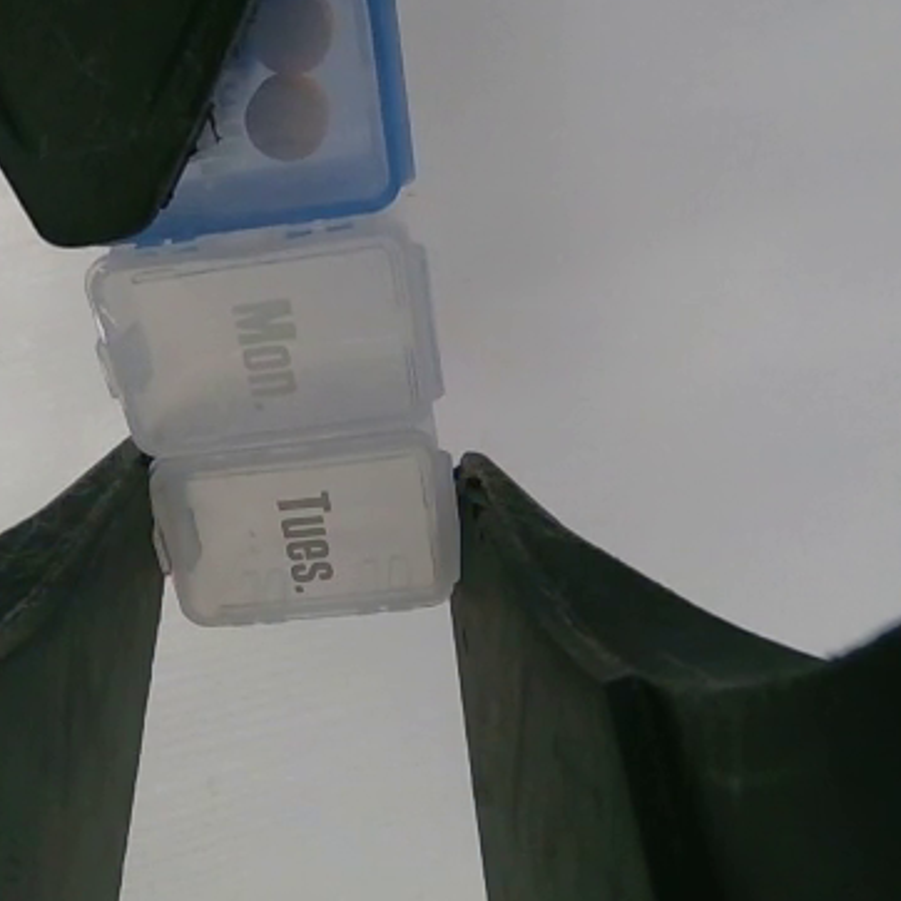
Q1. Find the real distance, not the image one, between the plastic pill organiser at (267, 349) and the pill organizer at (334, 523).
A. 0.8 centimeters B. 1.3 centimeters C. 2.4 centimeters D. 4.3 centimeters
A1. C. 2.4 centimeters

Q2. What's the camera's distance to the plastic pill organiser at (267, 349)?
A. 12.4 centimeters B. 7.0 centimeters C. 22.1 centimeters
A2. A. 12.4 centimeters

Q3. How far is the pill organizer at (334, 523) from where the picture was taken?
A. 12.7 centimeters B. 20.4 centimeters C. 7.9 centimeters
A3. A. 12.7 centimeters

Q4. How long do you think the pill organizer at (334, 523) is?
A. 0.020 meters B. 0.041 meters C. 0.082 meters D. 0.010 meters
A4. B. 0.041 meters

